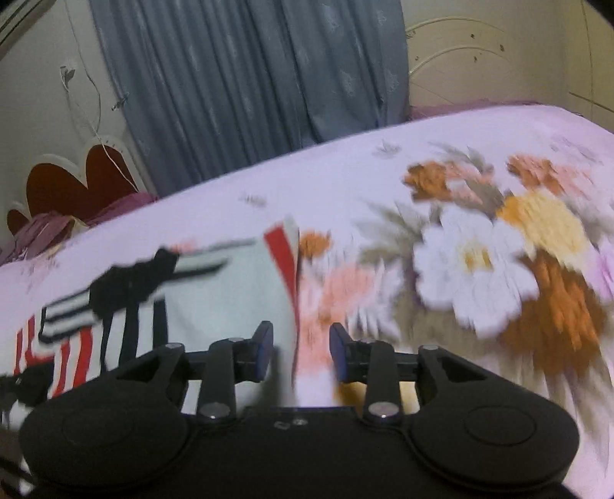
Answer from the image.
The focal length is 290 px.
The straight-line distance between the flowery bed @ (x=384, y=184) and the surface at (x=345, y=89) is 108 cm.
Looking through the camera, the surface at (x=329, y=166) is about 40 cm away.
The direct distance between the surface at (x=304, y=342) and the surface at (x=355, y=388) works out to 5 cm.
The vector from the surface at (x=200, y=151) to the surface at (x=178, y=99) has a length of 31 cm.
